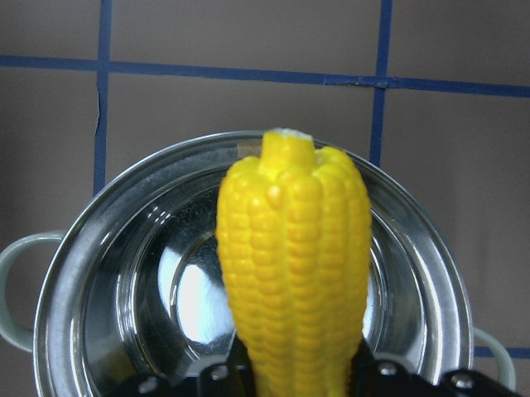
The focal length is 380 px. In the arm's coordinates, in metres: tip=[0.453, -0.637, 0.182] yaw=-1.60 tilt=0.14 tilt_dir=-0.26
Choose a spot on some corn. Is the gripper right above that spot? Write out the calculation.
Corn: pixel (293, 231)
Where the gripper would land: (295, 338)
Gap right in the image ≈ -0.004 m
Gap up in the image ≈ 0.047 m
Image right, in the arm's axes = (cos(yaw), sin(yaw)) = (cos(-1.60), sin(-1.60)) = (-0.029, -1.000)
Image up, in the arm's axes = (-sin(yaw), cos(yaw)) = (1.000, -0.029)
Move = gap right * image right + gap up * image up = -0.004 * (-0.029, -1.000) + 0.047 * (1.000, -0.029) = (0.047, 0.003) m
Target = tip + move = (0.453, -0.637) + (0.047, 0.003) = (0.500, -0.634) m
Distance to move = sqrt(0.047^2 + 0.003^2) = 0.047 m
Lined up (within 0.02 m)? 0.047 >= 0.02, so no
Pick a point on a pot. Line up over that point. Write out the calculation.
Pot: pixel (133, 298)
Where the gripper would land: (295, 338)
Gap right in the image ≈ -0.107 m
Gap up in the image ≈ -0.007 m, ignoring height (the point only appears above the landing spot because of the viewpoint)
Image right, in the arm's axes = (cos(yaw), sin(yaw)) = (cos(-1.60), sin(-1.60)) = (-0.029, -1.000)
Image up, in the arm's axes = (-sin(yaw), cos(yaw)) = (1.000, -0.029)
Move = gap right * image right + gap up * image up = -0.107 * (-0.029, -1.000) + (-0.007) * (1.000, -0.029) = (-0.004, 0.107) m
Target = tip + move = (0.453, -0.637) + (-0.004, 0.107) = (0.449, -0.530) m
Distance to move = sqrt((-0.004)^2 + 0.107^2) = 0.107 m
Lined up before moving (within 0.02 m)? 0.107 >= 0.02, so no
